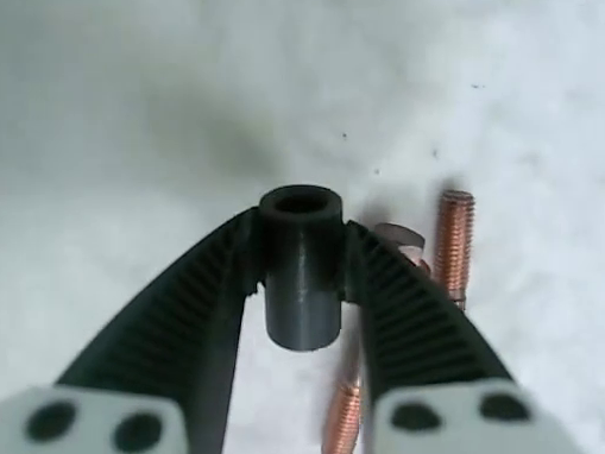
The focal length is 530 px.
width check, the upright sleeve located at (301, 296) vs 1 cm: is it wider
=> yes
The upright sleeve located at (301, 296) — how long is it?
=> about 4.2 cm
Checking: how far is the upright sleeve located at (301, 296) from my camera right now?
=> about 12.9 cm
